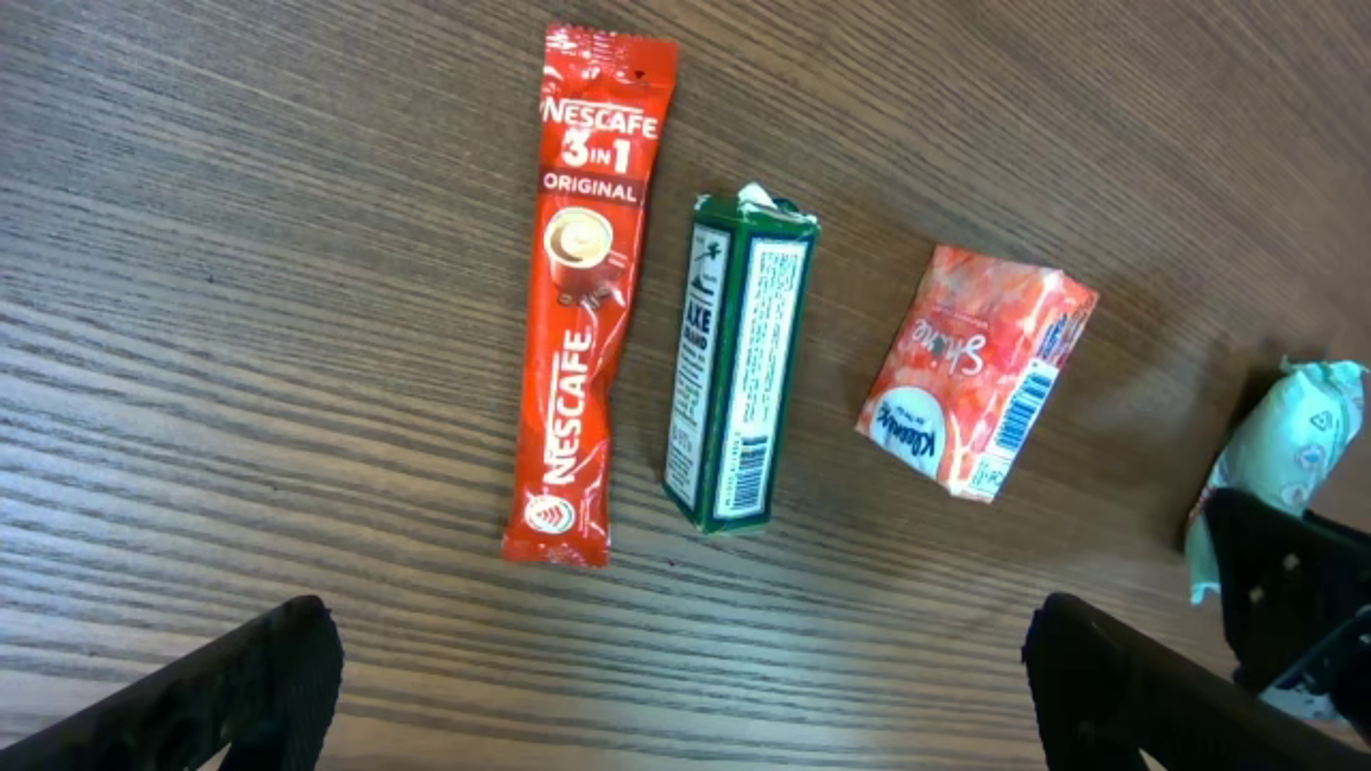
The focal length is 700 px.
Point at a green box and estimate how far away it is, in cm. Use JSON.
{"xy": [755, 236], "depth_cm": 18.3}
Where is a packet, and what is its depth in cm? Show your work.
Position in the image: (997, 318)
Endpoints: (919, 469), (1021, 264)
Size in the image = √((1021 - 919)² + (469 - 264)²) = 229 px
True size ≈ 7.1 cm
Distance from the camera = focal length × true size / size in the image = 700 × 7.1 / 229 = 21.7 cm
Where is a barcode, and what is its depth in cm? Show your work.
Position in the image: (1025, 403)
Endpoints: (1003, 448), (1040, 373)
Size in the image = √((1040 - 1003)² + (448 - 373)²) = 84 px
True size ≈ 2.5 cm
Distance from the camera = focal length × true size / size in the image = 700 × 2.5 / 84 = 20.8 cm
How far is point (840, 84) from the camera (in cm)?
21.4
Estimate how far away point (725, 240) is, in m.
0.186
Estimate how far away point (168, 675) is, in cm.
7.0
